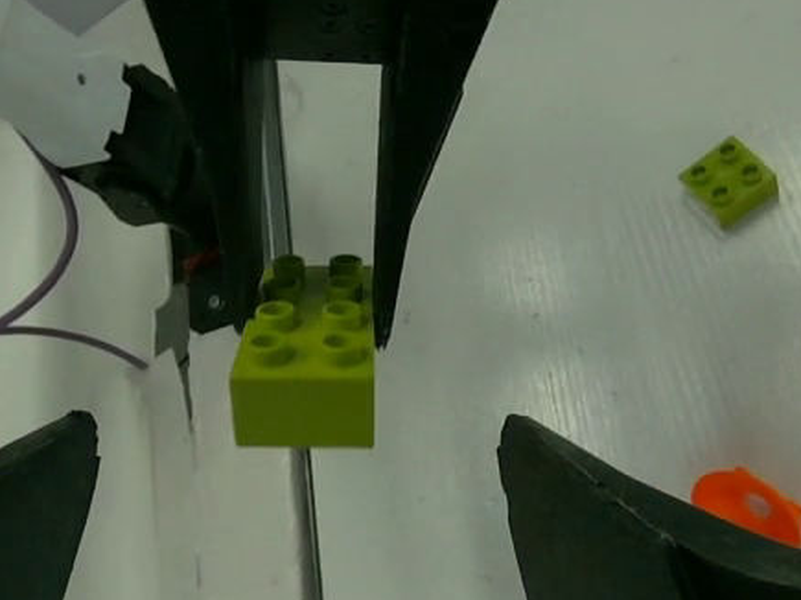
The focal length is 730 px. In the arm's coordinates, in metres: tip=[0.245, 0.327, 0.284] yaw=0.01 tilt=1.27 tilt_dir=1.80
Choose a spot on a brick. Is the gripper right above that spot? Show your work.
Brick: pixel (308, 354)
Spot straight below the gripper: (330, 437)
Offset right in the image ≈ -0.004 m
Offset up in the image ≈ 0.018 m
Image right, in the arm's axes = (cos(yaw), sin(yaw)) = (cos(0.01), sin(0.01)) = (1.000, 0.010)
Image up, in the arm's axes = (-sin(yaw), cos(yaw)) = (-0.010, 1.000)
Move = offset right × image right + offset up × image up = -0.004 × (1.000, 0.010) + 0.018 × (-0.010, 1.000) = (-0.004, 0.018) m
Goal = tip + move = (0.245, 0.327) + (-0.004, 0.018) = (0.241, 0.345) m
Distance to move = √((-0.004)² + 0.018²) = 0.018 m
Lined up (within 0.02 m)? 0.018 < 0.02, so yes
